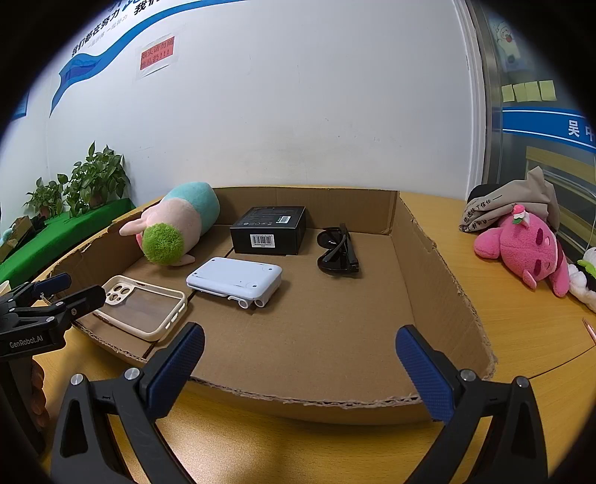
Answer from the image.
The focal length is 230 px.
sensor-to-spot at (x=400, y=253) distance (millimetres):
317
sensor-to-spot at (x=297, y=205) distance (millimetres):
411
sensor-to-spot at (x=258, y=377) distance (millimetres):
164
sensor-to-spot at (x=411, y=120) distance (millimetres):
670
sensor-to-spot at (x=444, y=264) distance (millimetres):
163
sensor-to-spot at (x=232, y=292) distance (millimetres):
228
the spot at (x=305, y=337) camera distance (millimetres):
203
the spot at (x=411, y=120) / the spot at (x=444, y=264) distance (millimetres):
786
